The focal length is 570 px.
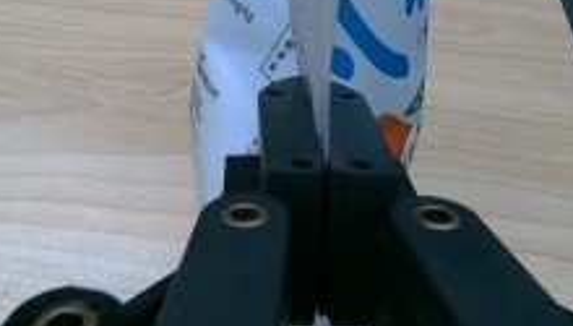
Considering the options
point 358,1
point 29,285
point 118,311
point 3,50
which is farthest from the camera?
point 3,50

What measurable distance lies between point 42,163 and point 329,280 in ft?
0.494

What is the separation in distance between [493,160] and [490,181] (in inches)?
0.41

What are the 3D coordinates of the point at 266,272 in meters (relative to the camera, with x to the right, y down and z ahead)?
(-0.002, 0.012, 0.065)

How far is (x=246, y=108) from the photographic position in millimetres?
133

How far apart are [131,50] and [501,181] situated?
16.1cm

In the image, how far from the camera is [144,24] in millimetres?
258

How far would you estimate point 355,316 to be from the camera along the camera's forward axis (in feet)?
0.284

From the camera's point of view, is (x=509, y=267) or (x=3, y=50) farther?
(x=3, y=50)

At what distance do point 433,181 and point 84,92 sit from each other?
142 millimetres

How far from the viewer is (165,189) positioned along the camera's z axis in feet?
0.652

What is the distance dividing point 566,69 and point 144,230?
198 millimetres

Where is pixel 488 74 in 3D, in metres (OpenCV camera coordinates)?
(0.089, -0.039, 0.252)

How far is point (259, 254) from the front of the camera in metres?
0.068

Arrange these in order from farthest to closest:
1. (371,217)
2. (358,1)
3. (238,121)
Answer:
(238,121) → (358,1) → (371,217)

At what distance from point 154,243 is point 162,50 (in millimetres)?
99

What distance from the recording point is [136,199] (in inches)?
7.68

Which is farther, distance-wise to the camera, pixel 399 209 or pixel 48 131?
pixel 48 131

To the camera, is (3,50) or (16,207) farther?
(3,50)

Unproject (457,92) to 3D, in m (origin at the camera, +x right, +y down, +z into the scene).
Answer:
(0.072, -0.030, 0.243)

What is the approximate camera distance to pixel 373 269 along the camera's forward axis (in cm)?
8.4

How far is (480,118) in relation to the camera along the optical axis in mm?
234

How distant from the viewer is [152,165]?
205 millimetres
